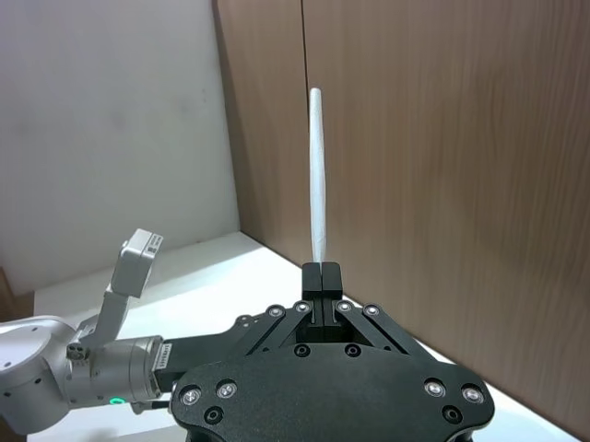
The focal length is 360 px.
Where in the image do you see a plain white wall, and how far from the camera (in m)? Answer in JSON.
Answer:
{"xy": [112, 119], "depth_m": 0.782}

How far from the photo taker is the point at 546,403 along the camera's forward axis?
40.2 cm

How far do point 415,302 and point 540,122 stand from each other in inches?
11.58

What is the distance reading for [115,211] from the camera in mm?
846

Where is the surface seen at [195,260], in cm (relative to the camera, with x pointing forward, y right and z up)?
(88.7, -24.7, -9.7)

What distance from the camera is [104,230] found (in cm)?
84.8

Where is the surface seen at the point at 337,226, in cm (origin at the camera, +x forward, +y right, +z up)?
(64.6, 7.3, -1.0)

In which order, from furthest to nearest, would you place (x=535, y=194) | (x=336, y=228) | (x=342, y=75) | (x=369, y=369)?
(x=336, y=228) > (x=342, y=75) > (x=535, y=194) > (x=369, y=369)

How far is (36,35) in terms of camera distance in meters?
0.675

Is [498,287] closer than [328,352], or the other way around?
[328,352]

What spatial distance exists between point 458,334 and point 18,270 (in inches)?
34.52

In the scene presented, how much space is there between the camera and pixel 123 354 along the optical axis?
317mm

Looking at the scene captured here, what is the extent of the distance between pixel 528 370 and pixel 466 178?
0.232 metres

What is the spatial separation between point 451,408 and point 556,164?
1.072 ft

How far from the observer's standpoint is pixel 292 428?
0.094 metres

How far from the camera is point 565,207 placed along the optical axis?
1.115ft

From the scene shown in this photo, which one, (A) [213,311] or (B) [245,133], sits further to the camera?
(B) [245,133]

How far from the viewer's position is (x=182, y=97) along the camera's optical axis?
0.842 meters
